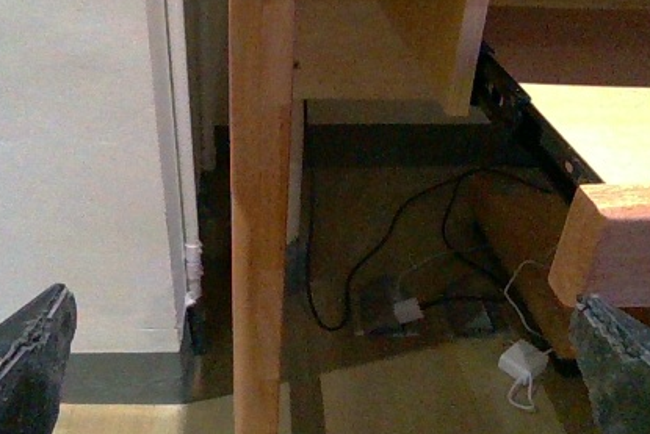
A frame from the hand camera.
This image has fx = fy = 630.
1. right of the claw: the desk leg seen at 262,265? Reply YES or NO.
NO
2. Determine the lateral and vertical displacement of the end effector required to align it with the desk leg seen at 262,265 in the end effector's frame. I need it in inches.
0.5 in left / 8.1 in down
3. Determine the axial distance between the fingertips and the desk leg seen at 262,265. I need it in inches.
10.9 in
